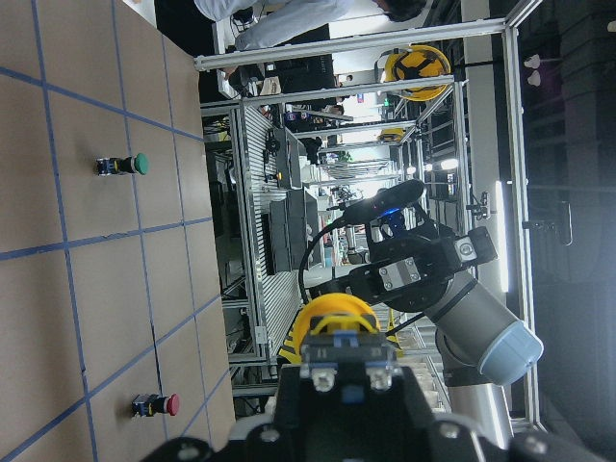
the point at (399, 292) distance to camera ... 318mm.
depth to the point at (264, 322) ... 2048mm.
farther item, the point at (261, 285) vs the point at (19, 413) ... The point at (261, 285).
